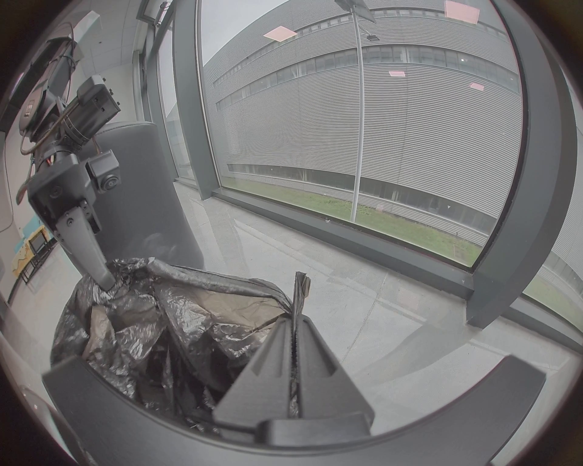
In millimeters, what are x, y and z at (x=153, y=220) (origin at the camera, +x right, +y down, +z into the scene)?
(-271, -26, 247)

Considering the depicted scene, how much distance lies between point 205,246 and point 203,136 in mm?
758

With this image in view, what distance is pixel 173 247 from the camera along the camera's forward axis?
0.975 feet

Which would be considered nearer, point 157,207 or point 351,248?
point 157,207

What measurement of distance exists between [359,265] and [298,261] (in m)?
0.187

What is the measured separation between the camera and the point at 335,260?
0.469 m

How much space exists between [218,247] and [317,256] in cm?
37.7

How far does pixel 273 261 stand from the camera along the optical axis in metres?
0.491

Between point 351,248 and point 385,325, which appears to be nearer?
point 385,325

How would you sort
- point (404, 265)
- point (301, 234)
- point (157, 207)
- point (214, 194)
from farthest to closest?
1. point (214, 194)
2. point (301, 234)
3. point (404, 265)
4. point (157, 207)

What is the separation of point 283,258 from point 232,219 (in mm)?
391

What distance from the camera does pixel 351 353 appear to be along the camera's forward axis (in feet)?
0.823

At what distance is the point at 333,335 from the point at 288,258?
267 mm

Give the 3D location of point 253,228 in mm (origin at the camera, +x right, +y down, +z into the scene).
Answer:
(-164, -20, 661)

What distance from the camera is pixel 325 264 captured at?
46.2 centimetres

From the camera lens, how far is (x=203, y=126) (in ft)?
2.637

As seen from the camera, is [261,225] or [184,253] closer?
[184,253]

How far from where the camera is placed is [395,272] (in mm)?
403

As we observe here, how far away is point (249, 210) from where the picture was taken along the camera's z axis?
0.800 metres

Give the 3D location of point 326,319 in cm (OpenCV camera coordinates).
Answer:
(7.8, 19.2, 32.2)

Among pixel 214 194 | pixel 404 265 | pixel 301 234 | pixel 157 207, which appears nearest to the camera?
pixel 157 207

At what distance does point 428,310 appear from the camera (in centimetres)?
28.7

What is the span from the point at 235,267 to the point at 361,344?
406 mm
